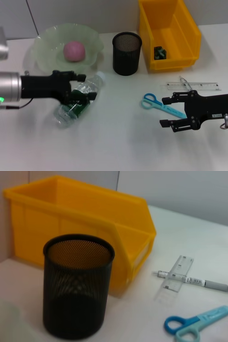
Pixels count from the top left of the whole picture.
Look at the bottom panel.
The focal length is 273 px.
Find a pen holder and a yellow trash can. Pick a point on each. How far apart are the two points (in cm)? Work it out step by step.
Pen holder: pixel (78, 288), depth ≈ 30.6 cm
Yellow trash can: pixel (90, 225), depth ≈ 38.9 cm
Difference across the image ≈ 7.3 cm
Depth difference = 38.9 - 30.6 = 8.3 cm
Distance = sqrt(difference across the image^2 + depth difference^2) = sqrt(7.3^2 + 8.3^2) = 11.1 cm
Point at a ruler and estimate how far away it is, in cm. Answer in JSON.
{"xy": [177, 272], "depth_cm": 49.9}
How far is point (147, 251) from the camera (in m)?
0.499
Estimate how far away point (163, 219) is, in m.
0.756
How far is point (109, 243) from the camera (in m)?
0.391
